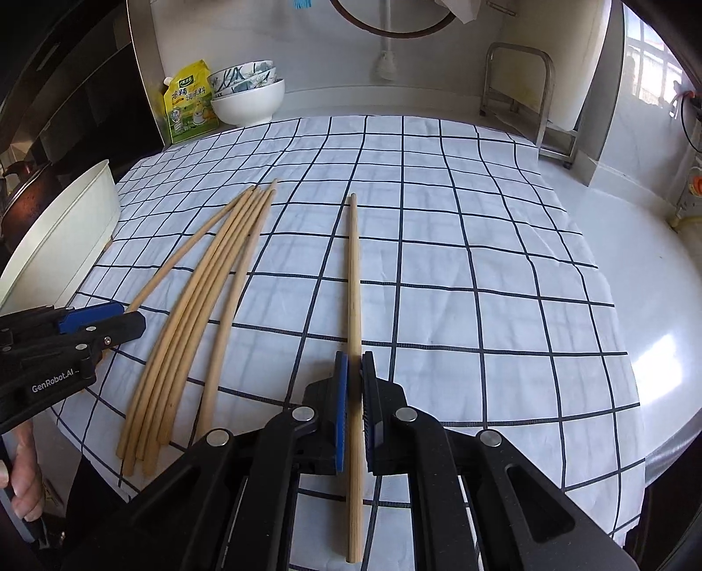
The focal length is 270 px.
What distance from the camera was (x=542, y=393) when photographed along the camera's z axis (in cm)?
10.9

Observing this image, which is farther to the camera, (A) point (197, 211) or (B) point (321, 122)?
(B) point (321, 122)

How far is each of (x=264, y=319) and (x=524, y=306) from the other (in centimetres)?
15.5

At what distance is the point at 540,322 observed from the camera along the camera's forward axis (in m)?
0.134

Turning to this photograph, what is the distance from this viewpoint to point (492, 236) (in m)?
0.176

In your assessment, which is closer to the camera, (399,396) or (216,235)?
(399,396)

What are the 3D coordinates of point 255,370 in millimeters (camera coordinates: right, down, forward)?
(-50, 36, 129)

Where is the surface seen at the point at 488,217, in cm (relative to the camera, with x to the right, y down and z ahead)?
(10.9, -6.6, 19.0)

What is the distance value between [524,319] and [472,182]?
152 millimetres

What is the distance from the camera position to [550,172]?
0.834 feet

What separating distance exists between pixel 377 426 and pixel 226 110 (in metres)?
0.480

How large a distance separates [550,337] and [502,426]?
6.4 centimetres

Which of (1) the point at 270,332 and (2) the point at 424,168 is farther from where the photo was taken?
(2) the point at 424,168

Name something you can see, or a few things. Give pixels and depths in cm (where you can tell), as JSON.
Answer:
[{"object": "dark pot", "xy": [22, 198]}, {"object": "single chopstick", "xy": [354, 281], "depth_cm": 15.7}]

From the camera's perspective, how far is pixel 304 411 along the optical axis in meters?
0.075

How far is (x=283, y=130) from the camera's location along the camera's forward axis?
31.1 cm

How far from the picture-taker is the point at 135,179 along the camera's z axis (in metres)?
0.322

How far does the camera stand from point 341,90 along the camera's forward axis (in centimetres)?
40.0
